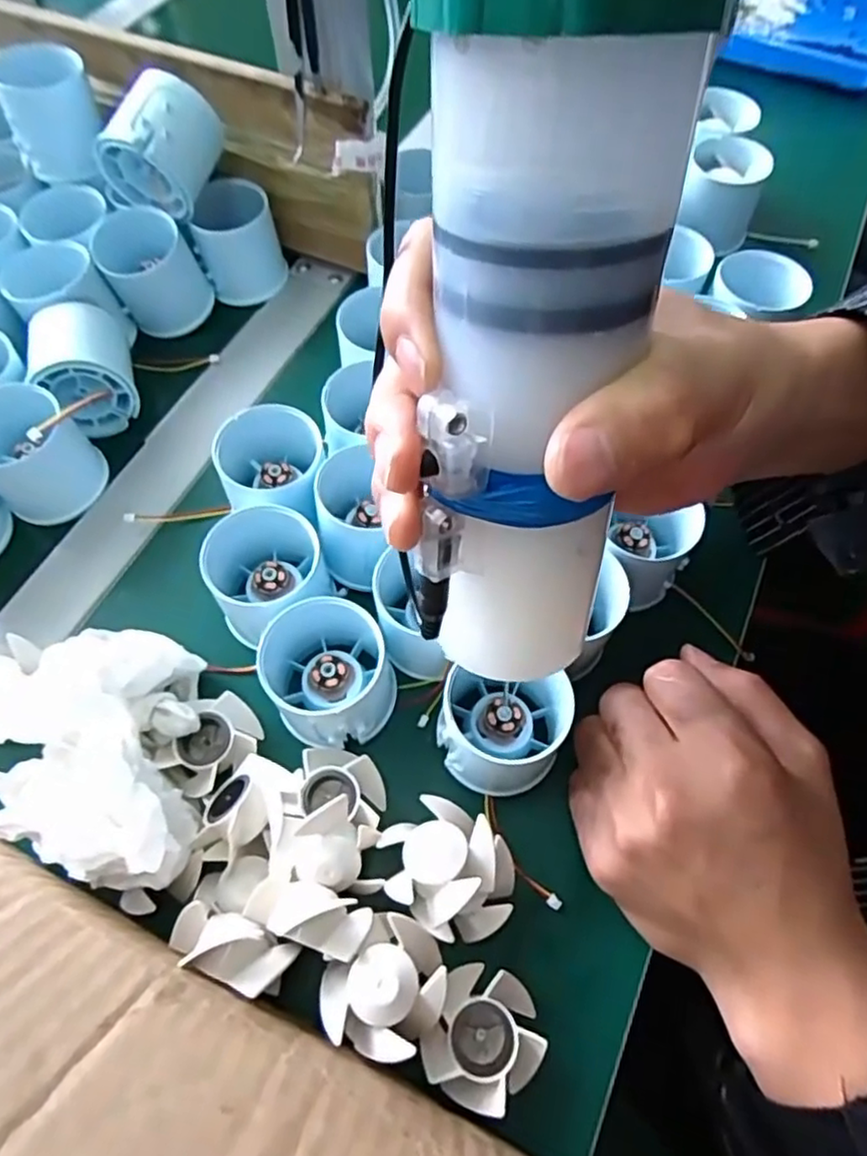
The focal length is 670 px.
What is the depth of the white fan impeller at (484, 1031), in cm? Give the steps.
Edges: (481, 964), (482, 1116)
Real span ≈ 5.6 cm
Apparent span = √((482 − 481)² + (1116 − 964)²) = 152 px
Distance from the camera = focal length × real span ÷ apparent span = 670 × 5.6 ÷ 152 = 24.7 cm
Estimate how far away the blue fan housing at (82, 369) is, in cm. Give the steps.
Edges: (88, 303), (88, 437)
Real span ≈ 7.5 cm
Apparent span = 437 − 303 = 134 px
Distance from the camera = focal length × real span ÷ apparent span = 670 × 7.5 ÷ 134 = 37.5 cm
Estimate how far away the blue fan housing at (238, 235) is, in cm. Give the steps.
Edges: (218, 178), (256, 306)
Real span ≈ 8.5 cm
Apparent span = √((256 − 218)² + (306 − 178)²) = 134 px
Distance from the camera = focal length × real span ÷ apparent span = 670 × 8.5 ÷ 134 = 42.5 cm
